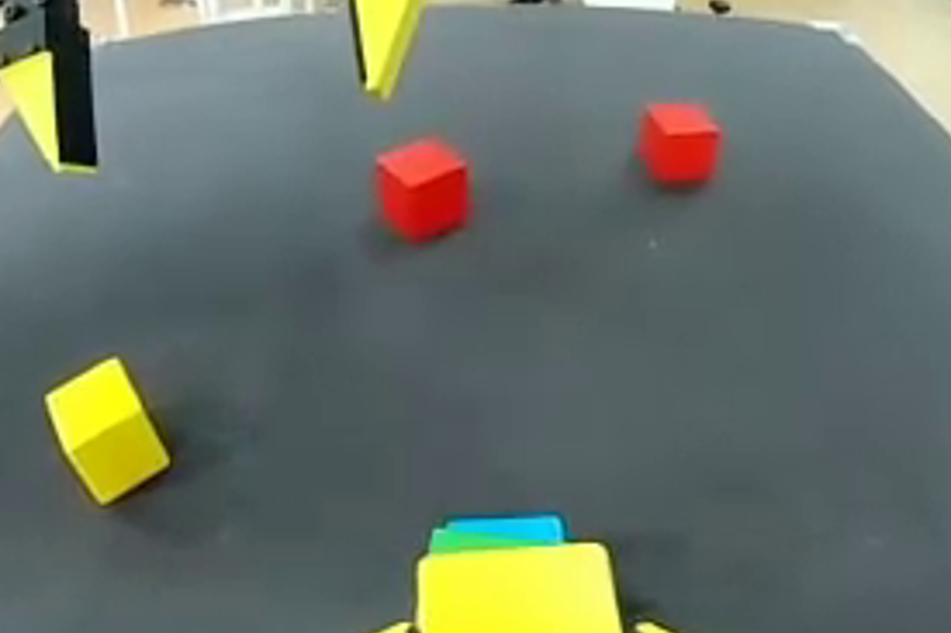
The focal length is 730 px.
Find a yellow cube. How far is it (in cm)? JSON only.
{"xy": [102, 427], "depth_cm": 20.0}
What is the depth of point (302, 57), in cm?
45.6
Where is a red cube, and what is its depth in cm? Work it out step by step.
Pixel: (416, 178)
Edge pixels: (378, 190), (468, 190)
Size in the image = 468 - 378 = 90 px
Actual size ≈ 4.0 cm
Distance = focal length × actual size / size in the image = 730 × 4.0 / 90 = 32.4 cm
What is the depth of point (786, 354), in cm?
28.1
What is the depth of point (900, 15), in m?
3.106
